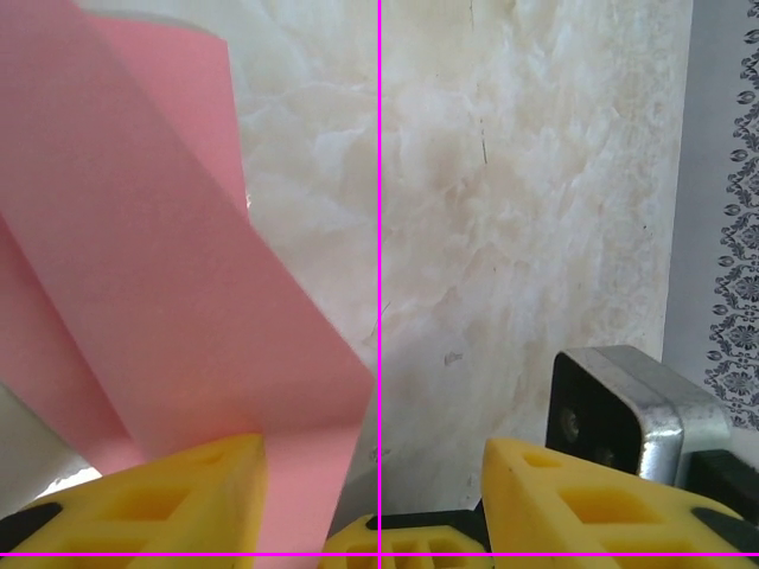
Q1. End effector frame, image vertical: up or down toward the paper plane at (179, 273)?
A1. up

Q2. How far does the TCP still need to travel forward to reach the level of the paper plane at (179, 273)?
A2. roughly 9 mm

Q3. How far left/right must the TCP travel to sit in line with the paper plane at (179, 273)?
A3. left: 36 mm

